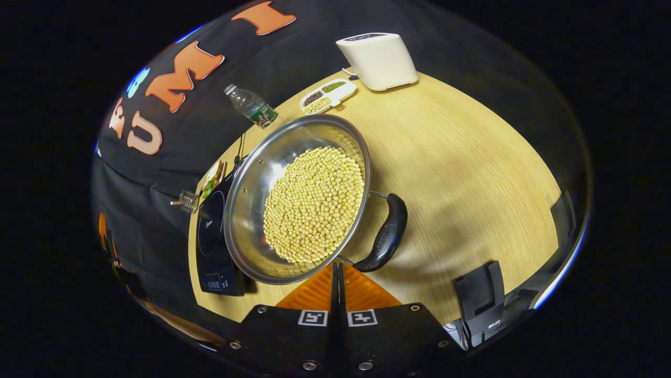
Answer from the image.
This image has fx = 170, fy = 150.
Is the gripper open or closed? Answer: Closed, or nearly so.
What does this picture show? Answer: A fisheye view from a gripper with orange fingers shows a metal pan full of pale yellow beans over a light wooden table, with a black cooktop, a plastic bottle, a divided white dish and a white appliance around it.
Can you tell me which is farther away, the black induction cooktop seen at (x=212, y=246) or the wooden worktop seen at (x=461, y=174)? Answer: black induction cooktop
What's the depth of the spot at (x=456, y=290) in this frame (inches)? Answer: 4.4
